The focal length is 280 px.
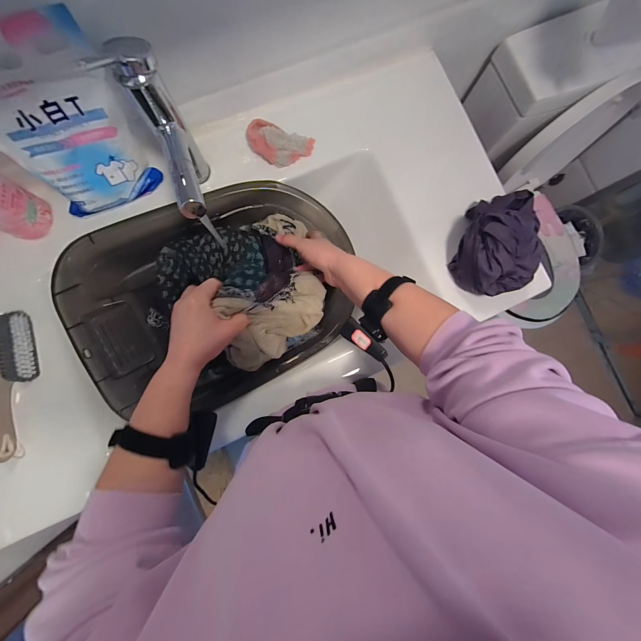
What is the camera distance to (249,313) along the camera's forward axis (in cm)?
40.6

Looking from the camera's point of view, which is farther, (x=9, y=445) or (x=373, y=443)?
(x=9, y=445)

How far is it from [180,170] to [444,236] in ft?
1.43

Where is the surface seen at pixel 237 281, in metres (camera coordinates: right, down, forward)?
(-0.111, -0.053, 0.374)

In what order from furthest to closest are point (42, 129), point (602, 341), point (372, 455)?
point (602, 341), point (42, 129), point (372, 455)

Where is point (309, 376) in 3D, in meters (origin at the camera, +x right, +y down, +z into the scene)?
(-0.018, 0.092, 0.465)

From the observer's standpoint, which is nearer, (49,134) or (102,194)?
(49,134)

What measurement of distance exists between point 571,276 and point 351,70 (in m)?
1.05

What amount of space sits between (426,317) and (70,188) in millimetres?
527

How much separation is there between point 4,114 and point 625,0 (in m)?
0.91

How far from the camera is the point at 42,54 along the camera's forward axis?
12.15 inches

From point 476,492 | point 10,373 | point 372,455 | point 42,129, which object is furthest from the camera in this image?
point 10,373

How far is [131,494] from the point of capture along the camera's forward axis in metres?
0.27

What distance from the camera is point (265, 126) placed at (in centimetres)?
47.8

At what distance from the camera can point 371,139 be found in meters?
0.52

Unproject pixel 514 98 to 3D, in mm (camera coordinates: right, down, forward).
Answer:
(434, -496, 627)

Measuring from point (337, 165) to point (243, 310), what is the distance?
0.33 m

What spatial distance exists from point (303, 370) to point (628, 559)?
1.265 ft

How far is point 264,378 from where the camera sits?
48.2 cm

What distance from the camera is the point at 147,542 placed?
0.845ft

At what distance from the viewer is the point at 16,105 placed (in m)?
0.33

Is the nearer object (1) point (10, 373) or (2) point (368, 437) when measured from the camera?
(2) point (368, 437)

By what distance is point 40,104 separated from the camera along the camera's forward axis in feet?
1.12
